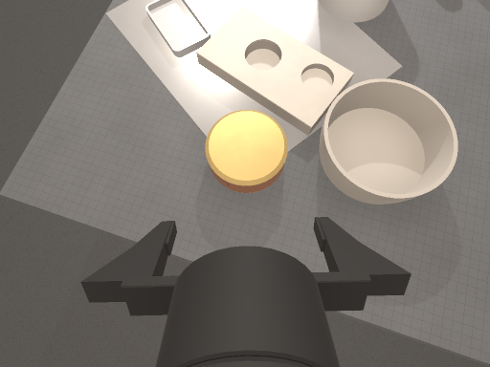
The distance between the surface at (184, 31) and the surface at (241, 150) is 19.9 centimeters.
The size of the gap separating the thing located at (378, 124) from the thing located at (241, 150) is 3.4 centimeters.
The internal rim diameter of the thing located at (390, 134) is 12.1 centimeters.
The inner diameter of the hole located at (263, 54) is 4.4 centimeters.
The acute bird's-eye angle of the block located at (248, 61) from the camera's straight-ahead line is 49 deg.
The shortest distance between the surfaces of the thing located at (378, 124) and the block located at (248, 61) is 0.6 centimeters.
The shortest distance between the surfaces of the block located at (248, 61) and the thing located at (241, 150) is 2.1 centimeters.
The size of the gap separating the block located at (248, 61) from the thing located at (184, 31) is 1.0 centimeters.
